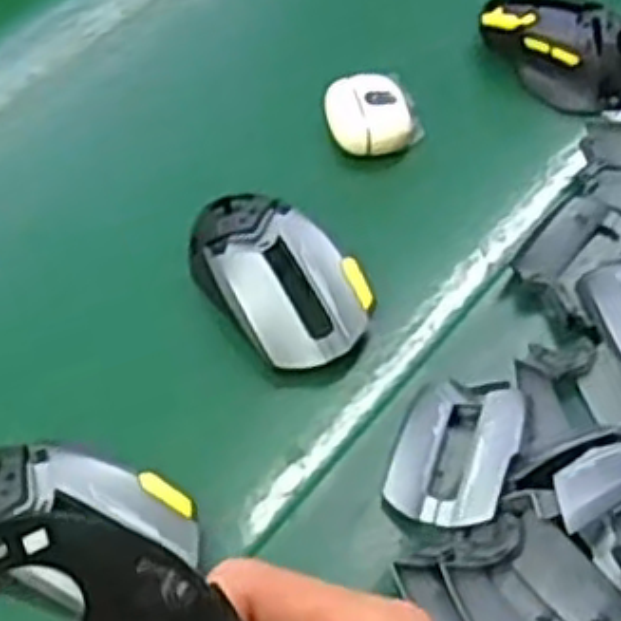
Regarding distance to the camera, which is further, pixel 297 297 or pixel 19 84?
pixel 19 84

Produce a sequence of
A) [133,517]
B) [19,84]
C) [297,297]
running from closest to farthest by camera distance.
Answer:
[133,517] < [297,297] < [19,84]

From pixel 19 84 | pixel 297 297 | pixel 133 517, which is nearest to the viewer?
pixel 133 517

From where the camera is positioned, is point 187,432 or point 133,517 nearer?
point 133,517

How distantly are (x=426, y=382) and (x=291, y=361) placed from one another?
65 mm

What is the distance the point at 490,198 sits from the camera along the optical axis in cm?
63.7

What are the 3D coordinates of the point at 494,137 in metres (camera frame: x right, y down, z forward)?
(0.107, -0.100, 0.666)

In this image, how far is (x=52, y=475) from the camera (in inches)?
19.77

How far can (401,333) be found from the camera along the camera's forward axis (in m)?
0.60

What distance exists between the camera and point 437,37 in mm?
710

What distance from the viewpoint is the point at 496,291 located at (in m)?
0.60

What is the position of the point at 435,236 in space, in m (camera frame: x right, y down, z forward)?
(0.068, -0.040, 0.625)

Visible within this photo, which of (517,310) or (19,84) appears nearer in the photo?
(517,310)

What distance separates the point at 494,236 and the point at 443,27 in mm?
170

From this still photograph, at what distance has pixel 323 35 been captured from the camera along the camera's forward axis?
0.71 metres

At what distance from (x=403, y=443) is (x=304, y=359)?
6.3cm

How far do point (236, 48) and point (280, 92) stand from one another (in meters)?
0.05

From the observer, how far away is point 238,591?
261 mm

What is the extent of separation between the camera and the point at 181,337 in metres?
0.60

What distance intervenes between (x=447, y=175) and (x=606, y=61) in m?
0.12

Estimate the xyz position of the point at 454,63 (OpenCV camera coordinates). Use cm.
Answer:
(8.8, -15.0, 69.9)

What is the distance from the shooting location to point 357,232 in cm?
62.7

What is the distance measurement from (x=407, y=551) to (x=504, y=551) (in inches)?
1.65
